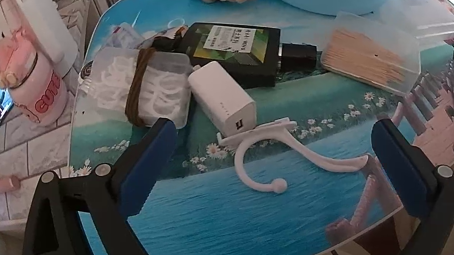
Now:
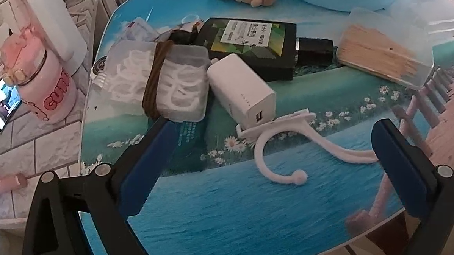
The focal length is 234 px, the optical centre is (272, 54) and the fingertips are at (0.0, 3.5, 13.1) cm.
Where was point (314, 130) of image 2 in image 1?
[295, 138]
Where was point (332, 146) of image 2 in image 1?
[313, 155]
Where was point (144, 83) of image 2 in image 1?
[128, 90]
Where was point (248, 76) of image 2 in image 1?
[228, 85]
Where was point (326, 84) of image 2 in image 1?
[310, 90]
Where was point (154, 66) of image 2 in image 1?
[136, 73]
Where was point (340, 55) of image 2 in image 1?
[324, 60]
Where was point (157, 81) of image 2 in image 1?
[139, 88]
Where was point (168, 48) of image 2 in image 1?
[150, 55]
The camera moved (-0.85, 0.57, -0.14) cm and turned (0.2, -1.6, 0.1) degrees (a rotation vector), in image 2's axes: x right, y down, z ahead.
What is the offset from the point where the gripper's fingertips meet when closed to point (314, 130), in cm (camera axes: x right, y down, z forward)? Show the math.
Match in image 1: (295, 138)
Lens distortion: too large to triangulate
Estimated depth ≈ 14.4 cm
Right of the camera ≈ 2.7 cm
Down from the camera ≈ 4.9 cm
Offset = (right, down, depth) − fingertips = (2.7, 4.9, 14.4) − (0.0, 3.5, 13.1) = (2.7, 1.4, 1.3) cm
Between the fingers? maybe
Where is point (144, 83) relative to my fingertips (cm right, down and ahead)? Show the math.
Match in image 1: (128, 90)
Lens distortion: too large to triangulate
Estimated depth ≈ 13.7 cm
Right of the camera ≈ -8.4 cm
Down from the camera ≈ 1.9 cm
Offset = (right, down, depth) − fingertips = (-8.4, 1.9, 13.7) − (0.0, 3.5, 13.1) = (-8.4, -1.6, 0.6) cm
Between the fingers? no
